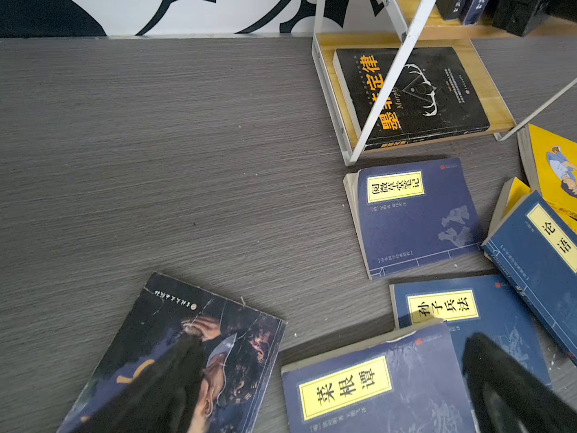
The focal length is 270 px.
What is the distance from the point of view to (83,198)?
345mm

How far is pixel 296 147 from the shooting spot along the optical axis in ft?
1.252

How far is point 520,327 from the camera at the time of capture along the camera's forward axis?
1.019 feet

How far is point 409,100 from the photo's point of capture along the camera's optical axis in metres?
0.357

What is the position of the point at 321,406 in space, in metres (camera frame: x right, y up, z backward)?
(0.035, -0.171, -0.276)

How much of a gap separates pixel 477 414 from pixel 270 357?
0.237 m

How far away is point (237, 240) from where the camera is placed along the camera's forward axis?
0.339m

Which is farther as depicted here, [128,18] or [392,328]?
[128,18]

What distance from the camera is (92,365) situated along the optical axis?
0.298 meters

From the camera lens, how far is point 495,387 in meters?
0.068

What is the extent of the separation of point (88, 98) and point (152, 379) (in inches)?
16.18

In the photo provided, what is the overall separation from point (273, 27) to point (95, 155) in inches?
13.05

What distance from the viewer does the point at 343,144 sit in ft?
1.232

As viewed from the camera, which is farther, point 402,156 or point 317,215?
point 402,156

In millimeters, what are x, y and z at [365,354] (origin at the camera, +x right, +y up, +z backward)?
(82, -132, -283)

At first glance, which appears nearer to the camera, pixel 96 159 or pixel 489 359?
pixel 489 359

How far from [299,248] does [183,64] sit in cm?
30.2

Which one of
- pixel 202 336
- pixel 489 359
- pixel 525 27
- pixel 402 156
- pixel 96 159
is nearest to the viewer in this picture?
pixel 489 359

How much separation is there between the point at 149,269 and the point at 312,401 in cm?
21.1

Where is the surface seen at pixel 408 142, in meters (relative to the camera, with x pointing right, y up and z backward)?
(0.164, 0.094, -0.345)

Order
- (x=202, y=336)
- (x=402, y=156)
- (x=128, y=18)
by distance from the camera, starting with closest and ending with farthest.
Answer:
(x=202, y=336) < (x=402, y=156) < (x=128, y=18)

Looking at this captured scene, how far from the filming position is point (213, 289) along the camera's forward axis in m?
0.323

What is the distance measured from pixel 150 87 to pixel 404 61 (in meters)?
0.341
